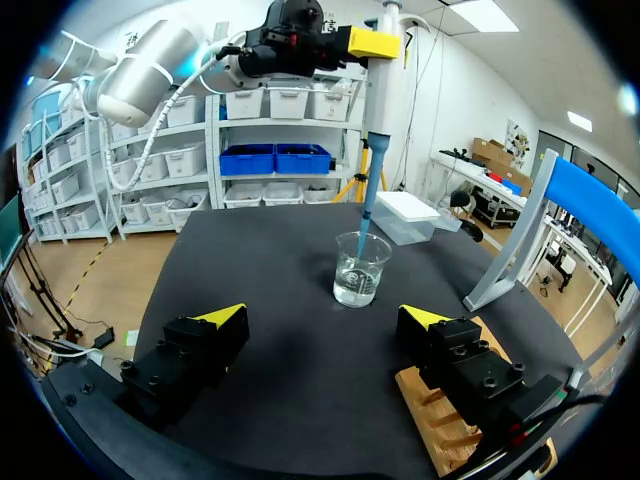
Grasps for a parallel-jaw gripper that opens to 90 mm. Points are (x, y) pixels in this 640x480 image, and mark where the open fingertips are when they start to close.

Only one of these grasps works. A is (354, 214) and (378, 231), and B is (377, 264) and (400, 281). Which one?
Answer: A

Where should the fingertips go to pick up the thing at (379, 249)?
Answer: [[351, 216], [376, 221]]

